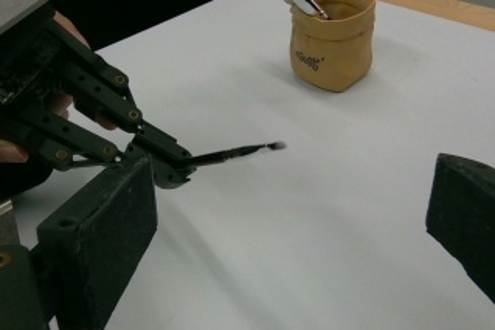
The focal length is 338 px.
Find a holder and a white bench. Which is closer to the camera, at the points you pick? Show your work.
Holder: pixel (331, 38), depth ≈ 30.0 cm
White bench: pixel (368, 181), depth ≈ 25.9 cm
Comparison: 25.9 < 30.0
Answer: white bench
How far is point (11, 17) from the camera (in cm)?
12.5
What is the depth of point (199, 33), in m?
0.49
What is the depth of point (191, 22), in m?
0.52
